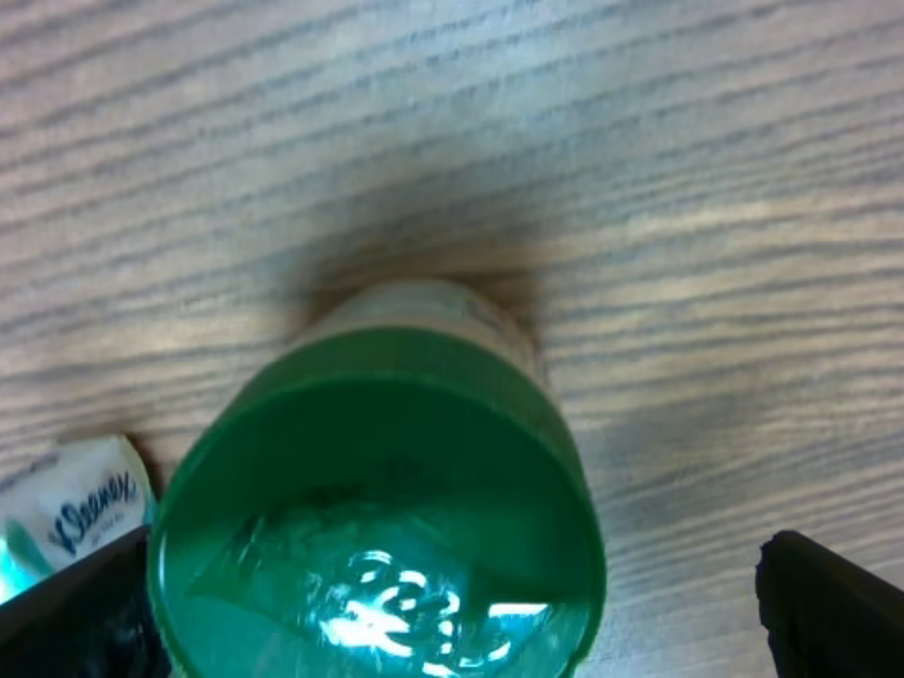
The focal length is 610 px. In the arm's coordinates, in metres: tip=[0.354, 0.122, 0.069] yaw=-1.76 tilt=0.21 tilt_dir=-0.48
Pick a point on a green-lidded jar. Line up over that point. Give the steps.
Green-lidded jar: at (375, 547)
Going straight down, the gripper lands at: (484, 560)
Offset right in the image ≈ -0.014 m
Offset up in the image ≈ 0.013 m
Image right, in the arm's axes = (cos(yaw), sin(yaw)) = (cos(-1.76), sin(-1.76)) = (-0.188, -0.982)
Image up, in the arm's axes = (-sin(yaw), cos(yaw)) = (0.982, -0.188)
Move = offset right × image right + offset up × image up = -0.014 × (-0.188, -0.982) + 0.013 × (0.982, -0.188) = (0.015, 0.011) m
Goal = tip + move = (0.354, 0.122) + (0.015, 0.011) = (0.369, 0.133) m
Distance to move = √(0.015² + 0.011²) = 0.019 m
Already lined up (within 0.02 m)? 0.019 < 0.02, so yes
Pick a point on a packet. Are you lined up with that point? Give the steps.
Packet: at (32, 524)
Going straight down, the gripper lands at: (484, 560)
Offset right in the image ≈ -0.092 m
Offset up in the image ≈ -0.012 m (measured in the arm's xy plane; from this camera angle, the point appears above the landing spot)
Image right, in the arm's axes = (cos(yaw), sin(yaw)) = (cos(-1.76), sin(-1.76)) = (-0.188, -0.982)
Image up, in the arm's axes = (-sin(yaw), cos(yaw)) = (0.982, -0.188)
Move = offset right × image right + offset up × image up = -0.092 × (-0.188, -0.982) + (-0.012) × (0.982, -0.188) = (0.006, 0.093) m
Goal = tip + move = (0.354, 0.122) + (0.006, 0.093) = (0.360, 0.215) m
Distance to move = √(0.006² + 0.093²) = 0.093 m
Lined up (within 0.02 m)? 0.093 ≥ 0.02, so no
